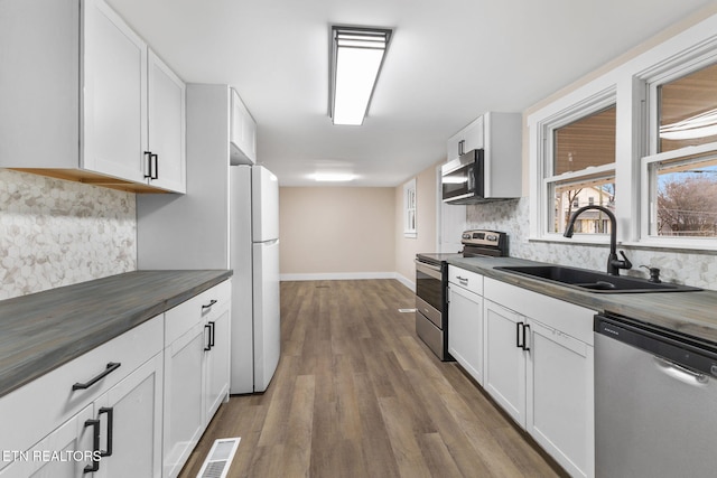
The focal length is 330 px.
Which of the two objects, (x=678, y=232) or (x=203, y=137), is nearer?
(x=678, y=232)

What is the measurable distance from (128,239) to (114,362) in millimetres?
1419

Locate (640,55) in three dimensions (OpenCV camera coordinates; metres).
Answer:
(1.57, -1.02, 1.85)

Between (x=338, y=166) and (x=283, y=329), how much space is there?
277cm

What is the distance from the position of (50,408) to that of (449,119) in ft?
10.8

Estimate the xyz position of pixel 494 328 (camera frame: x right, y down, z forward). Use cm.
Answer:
(89, 59, 219)

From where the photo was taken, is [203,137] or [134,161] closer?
[134,161]

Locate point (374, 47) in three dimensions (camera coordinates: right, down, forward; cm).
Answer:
(9, -105, 182)

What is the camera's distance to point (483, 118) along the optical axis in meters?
3.04

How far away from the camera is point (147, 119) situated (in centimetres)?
183

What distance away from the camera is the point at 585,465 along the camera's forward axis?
1395 mm

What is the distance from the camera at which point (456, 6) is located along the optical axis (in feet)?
5.06

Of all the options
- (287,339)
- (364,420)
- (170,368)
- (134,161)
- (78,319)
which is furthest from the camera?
(287,339)

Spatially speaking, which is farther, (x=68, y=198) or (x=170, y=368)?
(x=68, y=198)

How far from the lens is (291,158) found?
4.86m

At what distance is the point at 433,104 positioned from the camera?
279 centimetres

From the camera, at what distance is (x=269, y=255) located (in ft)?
8.60

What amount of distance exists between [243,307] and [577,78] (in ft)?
9.36

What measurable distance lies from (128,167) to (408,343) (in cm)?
287

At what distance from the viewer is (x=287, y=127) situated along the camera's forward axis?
3.38 meters

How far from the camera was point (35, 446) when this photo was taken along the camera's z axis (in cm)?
74

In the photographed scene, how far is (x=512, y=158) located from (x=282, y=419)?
276 centimetres

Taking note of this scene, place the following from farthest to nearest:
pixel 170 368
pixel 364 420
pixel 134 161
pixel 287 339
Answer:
1. pixel 287 339
2. pixel 364 420
3. pixel 134 161
4. pixel 170 368
